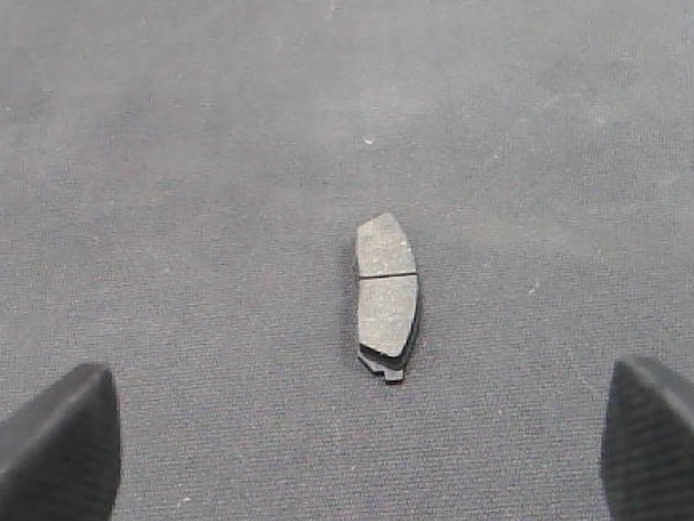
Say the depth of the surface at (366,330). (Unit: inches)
16.4 inches
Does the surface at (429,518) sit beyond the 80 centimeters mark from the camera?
no
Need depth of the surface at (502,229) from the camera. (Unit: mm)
469 millimeters
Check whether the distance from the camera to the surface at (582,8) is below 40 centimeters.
no
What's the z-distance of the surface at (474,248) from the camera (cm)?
46.2 centimeters
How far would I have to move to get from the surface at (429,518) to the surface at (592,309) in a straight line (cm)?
14.5 centimeters
